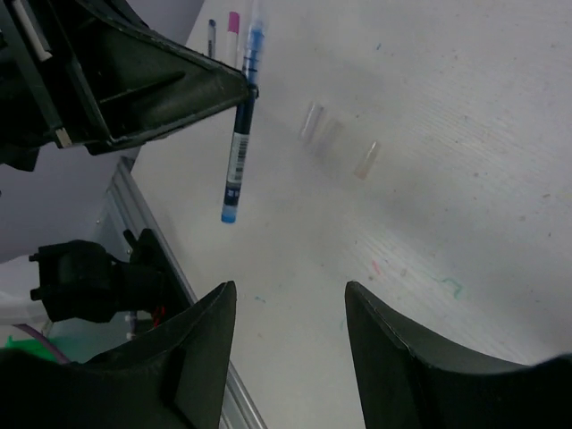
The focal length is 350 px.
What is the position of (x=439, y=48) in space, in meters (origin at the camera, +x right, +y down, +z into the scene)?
(0.114, -0.134, 0.273)

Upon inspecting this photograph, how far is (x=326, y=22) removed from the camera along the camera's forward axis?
0.357 m

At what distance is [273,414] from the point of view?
13.32 inches

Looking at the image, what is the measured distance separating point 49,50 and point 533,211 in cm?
28.5

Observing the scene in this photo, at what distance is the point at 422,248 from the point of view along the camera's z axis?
0.263 m

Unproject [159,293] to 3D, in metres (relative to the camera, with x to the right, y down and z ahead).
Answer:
(-0.178, 0.098, 0.466)

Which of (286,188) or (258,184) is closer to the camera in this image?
(286,188)

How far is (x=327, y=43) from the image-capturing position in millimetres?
352

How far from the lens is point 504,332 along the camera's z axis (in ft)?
0.724

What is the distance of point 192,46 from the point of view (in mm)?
541

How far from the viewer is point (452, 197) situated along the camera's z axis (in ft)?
0.828

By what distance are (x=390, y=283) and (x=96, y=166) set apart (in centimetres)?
59.7

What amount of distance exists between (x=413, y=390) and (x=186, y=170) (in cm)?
48.6

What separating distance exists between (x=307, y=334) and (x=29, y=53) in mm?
281

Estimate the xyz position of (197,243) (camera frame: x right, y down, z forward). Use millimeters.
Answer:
(-126, 31, 462)

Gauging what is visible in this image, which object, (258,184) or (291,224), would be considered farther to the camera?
(258,184)

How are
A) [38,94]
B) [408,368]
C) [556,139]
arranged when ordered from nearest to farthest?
[408,368] → [38,94] → [556,139]

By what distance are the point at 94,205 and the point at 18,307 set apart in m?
0.372

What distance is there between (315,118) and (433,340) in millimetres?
296

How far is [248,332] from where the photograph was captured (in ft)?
1.235

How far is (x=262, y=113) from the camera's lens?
1.335 feet

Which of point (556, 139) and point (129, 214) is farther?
point (129, 214)

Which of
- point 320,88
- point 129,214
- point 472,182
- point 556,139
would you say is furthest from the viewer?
point 129,214
